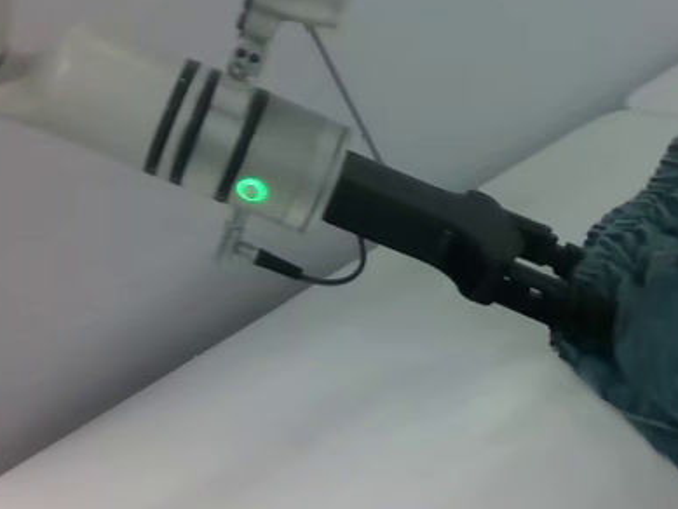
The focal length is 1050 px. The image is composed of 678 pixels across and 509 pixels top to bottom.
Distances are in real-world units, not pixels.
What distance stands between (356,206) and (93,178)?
0.373 metres

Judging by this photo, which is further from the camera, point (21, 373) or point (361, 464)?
point (21, 373)

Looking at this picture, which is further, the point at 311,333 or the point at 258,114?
the point at 311,333

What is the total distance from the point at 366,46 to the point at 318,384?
0.952 ft

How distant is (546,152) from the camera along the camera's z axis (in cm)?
88.6

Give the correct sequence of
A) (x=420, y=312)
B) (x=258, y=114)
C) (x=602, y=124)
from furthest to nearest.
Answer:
(x=602, y=124)
(x=420, y=312)
(x=258, y=114)

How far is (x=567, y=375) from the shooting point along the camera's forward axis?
1.834 feet

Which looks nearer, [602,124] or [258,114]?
[258,114]

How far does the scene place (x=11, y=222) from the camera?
79.1 cm

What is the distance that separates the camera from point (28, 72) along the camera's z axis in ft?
1.466

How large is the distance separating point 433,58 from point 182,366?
31.9cm

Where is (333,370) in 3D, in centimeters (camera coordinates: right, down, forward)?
(-0.3, 7.7, 70.7)

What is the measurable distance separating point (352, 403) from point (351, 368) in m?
0.047

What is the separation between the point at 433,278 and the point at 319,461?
20.0 cm

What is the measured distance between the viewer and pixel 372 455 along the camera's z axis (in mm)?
586

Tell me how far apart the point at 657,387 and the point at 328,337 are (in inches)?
12.57

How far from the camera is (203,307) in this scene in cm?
85.9

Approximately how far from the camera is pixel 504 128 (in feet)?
2.933

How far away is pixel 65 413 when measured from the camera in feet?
2.775

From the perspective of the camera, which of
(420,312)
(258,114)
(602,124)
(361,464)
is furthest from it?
(602,124)

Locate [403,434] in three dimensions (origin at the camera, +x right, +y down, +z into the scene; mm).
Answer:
(36, 100, 588)

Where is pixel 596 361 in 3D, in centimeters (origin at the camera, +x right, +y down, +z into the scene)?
(13.0, 5.4, 52.6)

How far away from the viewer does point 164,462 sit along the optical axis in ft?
2.330
